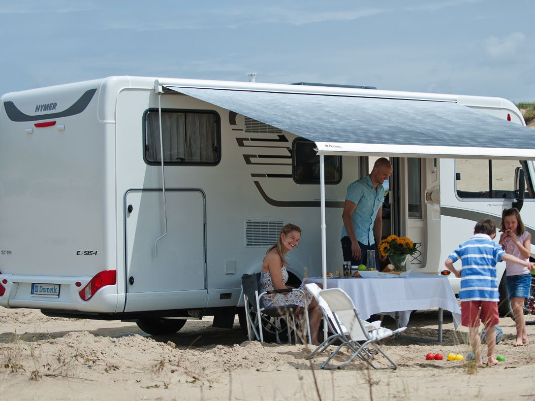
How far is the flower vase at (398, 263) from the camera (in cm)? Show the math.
Edges: (387, 256), (407, 256)
True size ≈ 19.8 cm
Size in the image = 407 − 387 = 20 px
Focal length ≈ 1560 px
Depth = focal length × true size ÷ size in the image = 1560 × 19.8 ÷ 20 = 1544.4 cm
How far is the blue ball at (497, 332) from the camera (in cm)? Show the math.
Edges: (480, 335), (503, 335)
True size ≈ 21.2 cm
Size in the image = 503 − 480 = 23 px
Depth = focal length × true size ÷ size in the image = 1560 × 21.2 ÷ 23 = 1437.9 cm
